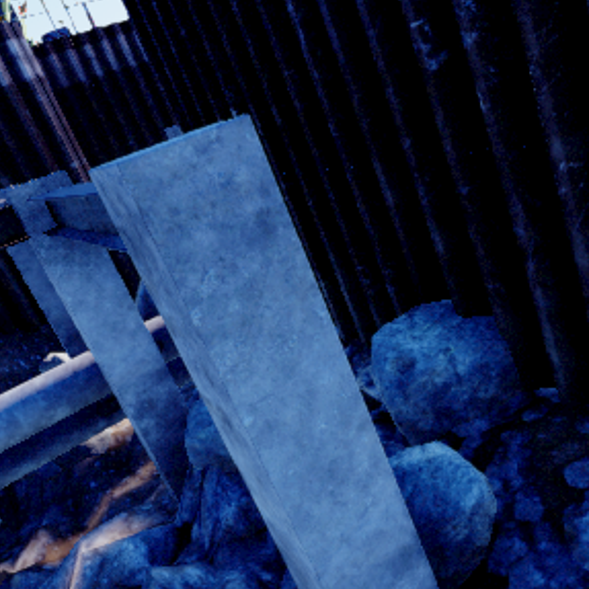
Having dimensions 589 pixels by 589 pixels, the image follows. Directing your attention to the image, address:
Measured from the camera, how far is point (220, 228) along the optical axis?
2.94 metres

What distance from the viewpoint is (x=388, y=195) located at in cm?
569

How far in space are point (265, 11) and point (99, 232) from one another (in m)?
2.49

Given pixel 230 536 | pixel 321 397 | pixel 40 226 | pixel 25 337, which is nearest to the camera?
pixel 321 397

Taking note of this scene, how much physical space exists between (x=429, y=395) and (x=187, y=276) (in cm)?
301

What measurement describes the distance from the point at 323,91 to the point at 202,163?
3.27m

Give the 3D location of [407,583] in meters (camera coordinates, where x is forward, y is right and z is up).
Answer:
(3.63, 0.65, -1.64)

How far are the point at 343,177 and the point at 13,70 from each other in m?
12.3

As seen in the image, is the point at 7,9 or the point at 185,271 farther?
the point at 7,9

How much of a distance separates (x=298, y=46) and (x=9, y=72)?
1211 centimetres

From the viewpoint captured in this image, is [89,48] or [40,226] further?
[89,48]

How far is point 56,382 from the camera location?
962cm

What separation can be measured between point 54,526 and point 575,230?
9448 mm

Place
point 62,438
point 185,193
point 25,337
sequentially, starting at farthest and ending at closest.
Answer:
point 25,337, point 62,438, point 185,193

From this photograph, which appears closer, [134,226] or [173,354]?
[134,226]

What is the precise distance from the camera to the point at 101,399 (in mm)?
10467

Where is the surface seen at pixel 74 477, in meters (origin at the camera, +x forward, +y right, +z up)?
(11.59, -3.56, -3.07)

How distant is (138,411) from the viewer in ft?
26.3

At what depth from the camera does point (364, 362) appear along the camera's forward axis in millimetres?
7187

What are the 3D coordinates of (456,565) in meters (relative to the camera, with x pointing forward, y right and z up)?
(4.04, 1.05, -1.73)

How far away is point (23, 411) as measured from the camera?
942 cm

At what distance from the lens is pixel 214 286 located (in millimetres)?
2958

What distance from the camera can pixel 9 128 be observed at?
16135 millimetres
